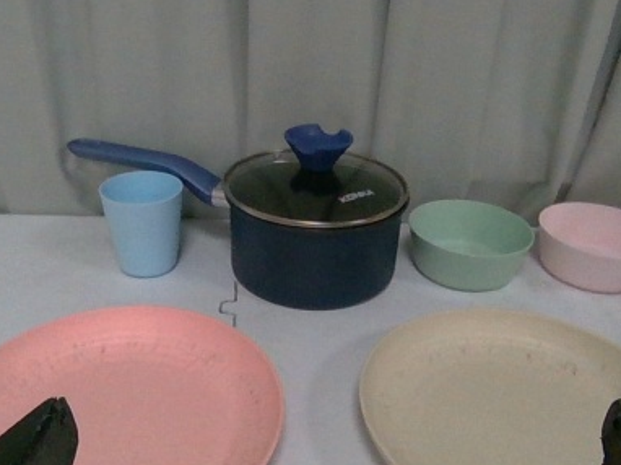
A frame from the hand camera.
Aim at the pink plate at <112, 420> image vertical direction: Down
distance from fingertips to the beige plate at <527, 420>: 40.2 cm
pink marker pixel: Not visible
